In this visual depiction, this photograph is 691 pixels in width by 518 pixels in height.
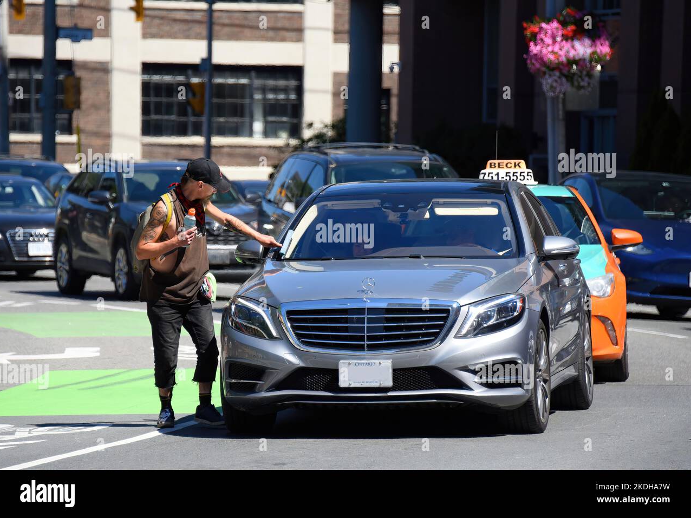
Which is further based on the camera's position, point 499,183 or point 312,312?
point 499,183

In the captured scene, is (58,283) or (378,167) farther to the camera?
(58,283)

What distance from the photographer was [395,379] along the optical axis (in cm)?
843

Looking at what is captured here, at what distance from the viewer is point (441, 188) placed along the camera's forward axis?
33.1 ft

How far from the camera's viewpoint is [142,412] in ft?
34.3

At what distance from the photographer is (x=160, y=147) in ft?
183

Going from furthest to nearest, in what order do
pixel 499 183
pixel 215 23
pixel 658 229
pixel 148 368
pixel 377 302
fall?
1. pixel 215 23
2. pixel 658 229
3. pixel 148 368
4. pixel 499 183
5. pixel 377 302

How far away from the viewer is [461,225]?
31.9ft

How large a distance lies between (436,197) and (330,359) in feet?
6.37

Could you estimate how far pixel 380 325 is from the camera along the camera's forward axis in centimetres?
848

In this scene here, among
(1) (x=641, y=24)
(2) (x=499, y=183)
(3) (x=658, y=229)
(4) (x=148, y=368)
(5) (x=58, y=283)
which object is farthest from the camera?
(1) (x=641, y=24)

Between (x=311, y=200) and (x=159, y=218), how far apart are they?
138 cm

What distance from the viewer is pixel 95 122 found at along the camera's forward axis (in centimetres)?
5437

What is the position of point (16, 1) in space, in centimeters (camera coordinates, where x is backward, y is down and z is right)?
(-3256, -579, -739)

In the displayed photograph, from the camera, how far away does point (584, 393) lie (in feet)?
33.2

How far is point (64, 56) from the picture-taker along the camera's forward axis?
54496 mm

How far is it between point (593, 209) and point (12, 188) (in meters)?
10.7

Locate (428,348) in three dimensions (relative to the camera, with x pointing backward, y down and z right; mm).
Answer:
(-8406, 518, 479)

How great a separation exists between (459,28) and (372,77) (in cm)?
603

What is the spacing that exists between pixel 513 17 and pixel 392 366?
2393cm

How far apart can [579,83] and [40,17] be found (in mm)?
36306

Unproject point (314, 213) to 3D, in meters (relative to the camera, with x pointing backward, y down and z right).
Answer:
(-10.05, -0.32, -0.21)

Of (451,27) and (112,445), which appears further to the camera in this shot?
(451,27)
